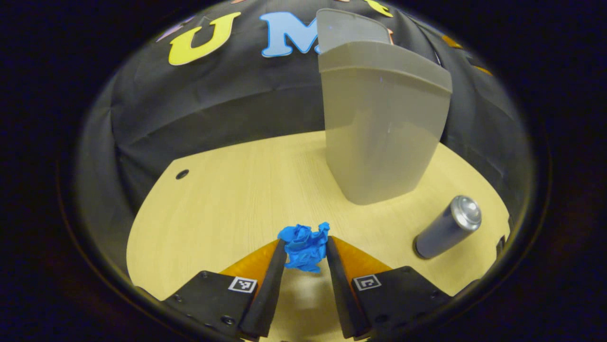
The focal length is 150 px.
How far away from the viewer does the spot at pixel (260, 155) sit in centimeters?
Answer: About 42.2 cm.
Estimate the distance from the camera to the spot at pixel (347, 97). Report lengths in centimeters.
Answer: I'd say 16.5 cm.
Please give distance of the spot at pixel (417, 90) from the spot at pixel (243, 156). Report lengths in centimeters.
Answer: roughly 44.9 cm
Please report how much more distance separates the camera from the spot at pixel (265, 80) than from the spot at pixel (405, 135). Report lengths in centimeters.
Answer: Around 30.5 cm, I think.
